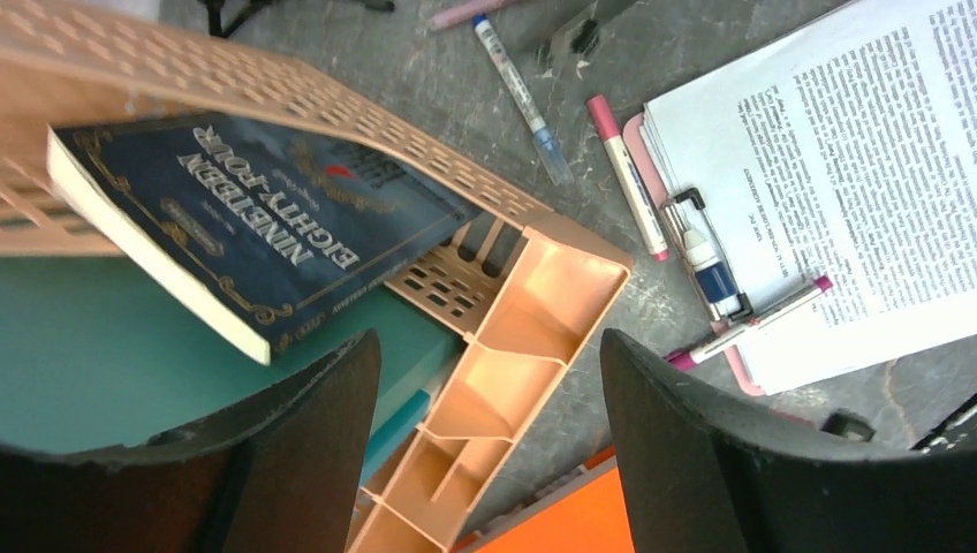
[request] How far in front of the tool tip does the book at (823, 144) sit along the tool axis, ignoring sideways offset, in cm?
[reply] 17.9 cm or so.
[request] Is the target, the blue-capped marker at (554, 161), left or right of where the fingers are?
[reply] Looks like right.
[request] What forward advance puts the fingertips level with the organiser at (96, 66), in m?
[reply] 0.116 m forward.
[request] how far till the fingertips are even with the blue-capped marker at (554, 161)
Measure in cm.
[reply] Roughly 21.4 cm ahead of the tips.
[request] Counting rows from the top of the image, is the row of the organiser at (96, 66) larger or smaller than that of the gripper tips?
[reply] The row number is smaller for the organiser at (96, 66).
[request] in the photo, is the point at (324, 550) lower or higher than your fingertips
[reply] The point at (324, 550) is lower in the photo.
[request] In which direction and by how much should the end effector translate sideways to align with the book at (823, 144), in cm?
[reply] Something like 20.8 cm right.
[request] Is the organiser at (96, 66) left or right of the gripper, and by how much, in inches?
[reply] Approximately 6.3 in left.
